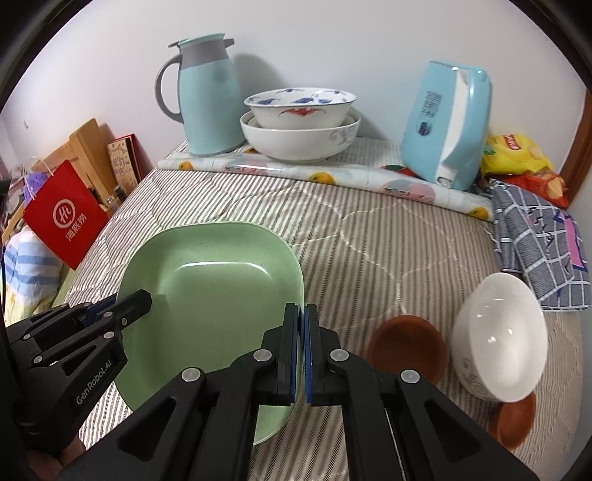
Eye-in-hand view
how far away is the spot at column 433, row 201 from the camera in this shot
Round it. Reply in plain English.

From the lens, the spot at column 433, row 201 is about 28 cm away.

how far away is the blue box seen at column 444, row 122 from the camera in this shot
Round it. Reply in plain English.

From the lens, the blue box seen at column 444, row 122 is about 23 cm away.

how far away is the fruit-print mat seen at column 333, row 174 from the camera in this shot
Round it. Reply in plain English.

From the lens, the fruit-print mat seen at column 333, row 174 is about 30 cm away.

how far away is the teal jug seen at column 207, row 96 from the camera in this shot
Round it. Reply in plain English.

From the lens, the teal jug seen at column 207, row 96 is about 30 cm away.

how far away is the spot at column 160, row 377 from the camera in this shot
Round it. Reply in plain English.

From the lens, the spot at column 160, row 377 is about 13 cm away.

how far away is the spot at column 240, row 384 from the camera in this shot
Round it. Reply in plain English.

From the lens, the spot at column 240, row 384 is about 6 cm away.

